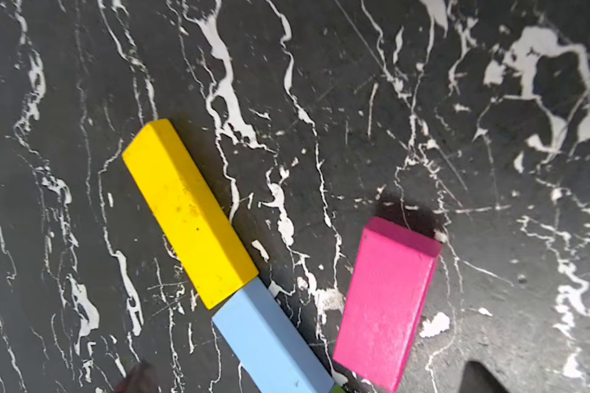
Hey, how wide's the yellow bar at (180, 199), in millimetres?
I'd put it at 31 millimetres.
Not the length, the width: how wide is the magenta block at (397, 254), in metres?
0.028 metres, roughly.
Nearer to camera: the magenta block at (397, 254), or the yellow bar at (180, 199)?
The magenta block is nearer the lens.
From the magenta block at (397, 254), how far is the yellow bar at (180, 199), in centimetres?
10.8 centimetres
